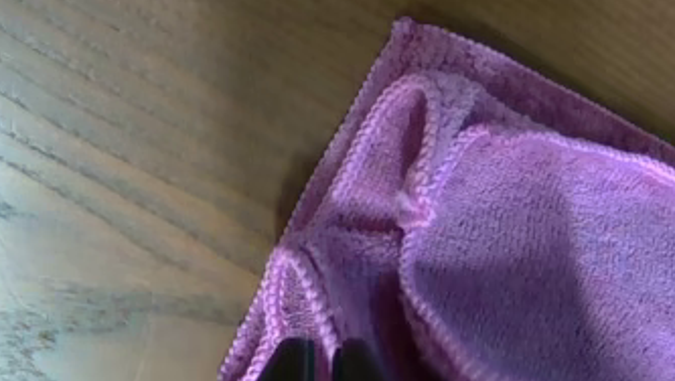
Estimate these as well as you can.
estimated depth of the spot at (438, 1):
18.5cm
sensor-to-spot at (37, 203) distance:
16.9cm
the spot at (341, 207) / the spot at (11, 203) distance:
8.5cm
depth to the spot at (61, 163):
16.8cm
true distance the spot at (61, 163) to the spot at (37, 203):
1.2cm
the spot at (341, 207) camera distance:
17.4cm
